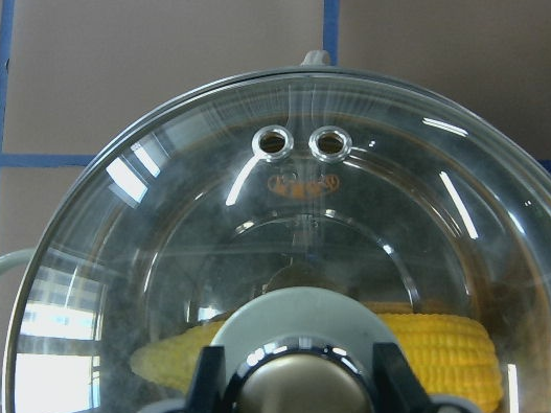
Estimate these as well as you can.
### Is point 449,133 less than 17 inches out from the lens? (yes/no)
yes

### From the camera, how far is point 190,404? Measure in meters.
0.120

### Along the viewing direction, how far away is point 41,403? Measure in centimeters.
20.1

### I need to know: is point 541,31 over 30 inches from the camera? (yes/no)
no

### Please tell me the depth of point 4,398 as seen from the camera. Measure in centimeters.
19.7

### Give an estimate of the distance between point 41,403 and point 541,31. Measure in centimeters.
36.0

